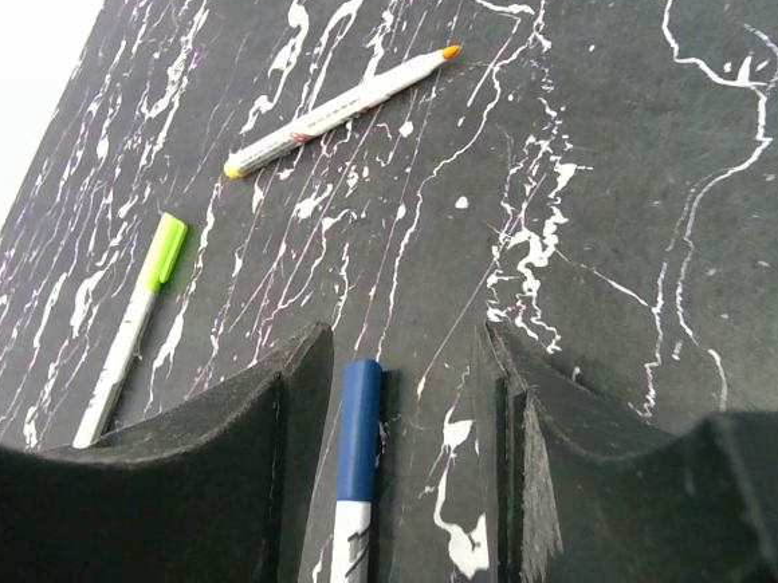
If you use the white pen located at (x=392, y=81) as a reference, is the green-capped pen located at (x=158, y=264) on the left or the right in the photo?
Answer:
Left.
In this image, would the blue-capped pen located at (x=364, y=369) be right or left of the green-capped pen located at (x=158, y=264)?
Answer:
Right.
Compared with the green-capped pen located at (x=158, y=264), is the blue-capped pen located at (x=364, y=369) farther from the camera or closer to it?
Answer:
Closer.
